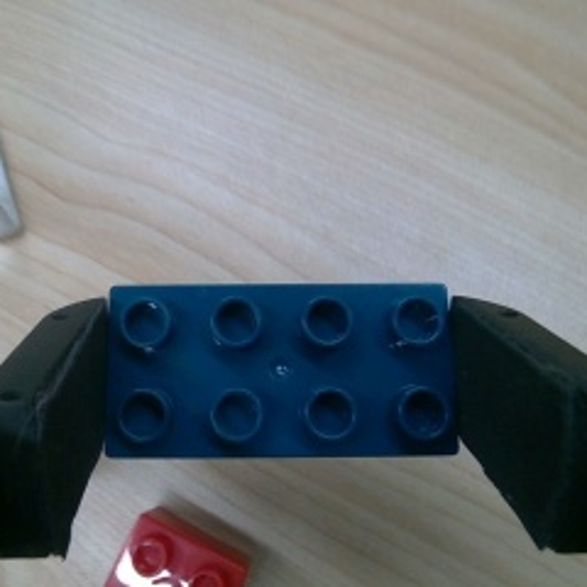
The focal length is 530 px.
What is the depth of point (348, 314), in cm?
9.4
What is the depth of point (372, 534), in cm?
14.9
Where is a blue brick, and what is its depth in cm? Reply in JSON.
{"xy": [262, 370], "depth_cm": 9.5}
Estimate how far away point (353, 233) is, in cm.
17.5
